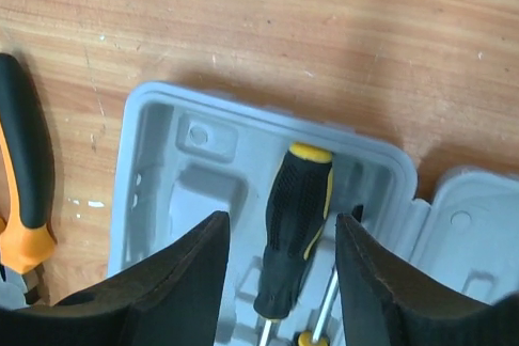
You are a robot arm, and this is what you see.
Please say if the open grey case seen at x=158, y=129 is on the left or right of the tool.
My answer: left.

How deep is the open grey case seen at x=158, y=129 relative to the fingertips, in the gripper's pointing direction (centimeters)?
4.6cm or so.

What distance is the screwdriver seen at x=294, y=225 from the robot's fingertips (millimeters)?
The fingertips are 19mm from the screwdriver seen at x=294, y=225.

